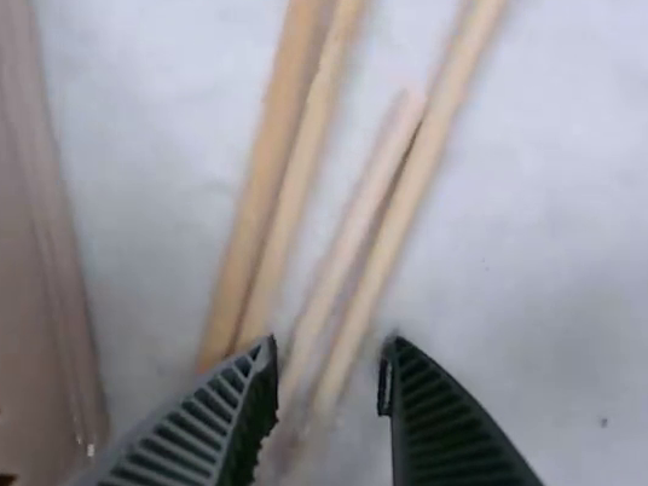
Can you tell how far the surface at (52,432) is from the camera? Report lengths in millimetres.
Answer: about 119 millimetres
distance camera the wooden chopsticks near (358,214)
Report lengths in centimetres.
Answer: about 11.4 centimetres
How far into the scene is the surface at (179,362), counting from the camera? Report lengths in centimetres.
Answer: about 13.0 centimetres
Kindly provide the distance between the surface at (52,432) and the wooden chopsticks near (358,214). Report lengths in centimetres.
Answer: about 8.3 centimetres
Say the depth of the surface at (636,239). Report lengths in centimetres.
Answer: about 11.2 centimetres
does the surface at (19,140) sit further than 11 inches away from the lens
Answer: no
